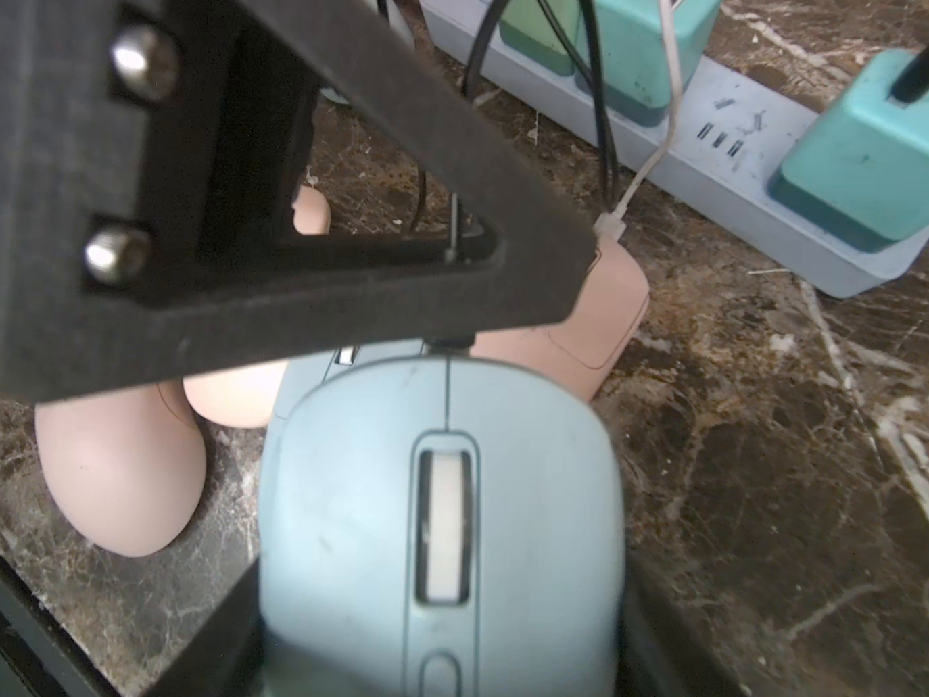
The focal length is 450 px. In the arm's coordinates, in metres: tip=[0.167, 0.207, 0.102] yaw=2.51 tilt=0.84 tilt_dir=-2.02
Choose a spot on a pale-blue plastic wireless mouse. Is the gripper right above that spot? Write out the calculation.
Pale-blue plastic wireless mouse: at (439, 521)
Spot straight below the gripper: (443, 552)
Error right in the image ≈ 0.005 m
Error up in the image ≈ 0.008 m
Image right, in the arm's axes = (cos(yaw), sin(yaw)) = (cos(2.51), sin(2.51)) = (-0.807, 0.590)
Image up, in the arm's axes = (-sin(yaw), cos(yaw)) = (-0.590, -0.807)
Move = error right * image right + error up * image up = 0.005 * (-0.807, 0.590) + 0.008 * (-0.590, -0.807) = (-0.009, -0.004) m
Goal = tip + move = (0.167, 0.207) + (-0.009, -0.004) = (0.158, 0.203) m
Length of the move = sqrt((-0.009)^2 + (-0.004)^2) = 0.010 m
Lined up (within 0.02 m)? 0.010 < 0.02, so yes
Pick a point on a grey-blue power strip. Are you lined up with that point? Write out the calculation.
Grey-blue power strip: at (729, 120)
Spot straight below the gripper: (443, 552)
Error right in the image ≈ 0.103 m
Error up in the image ≈ 0.139 m
Image right, in the arm's axes = (cos(yaw), sin(yaw)) = (cos(2.51), sin(2.51)) = (-0.807, 0.590)
Image up, in the arm's axes = (-sin(yaw), cos(yaw)) = (-0.590, -0.807)
Move = error right * image right + error up * image up = 0.103 * (-0.807, 0.590) + 0.139 * (-0.590, -0.807) = (-0.165, -0.051) m
Goal = tip + move = (0.167, 0.207) + (-0.165, -0.051) = (0.002, 0.156) m
Length of the move = sqrt((-0.165)^2 + (-0.051)^2) = 0.173 m
Lined up (within 0.02 m)? 0.173 >= 0.02, so no
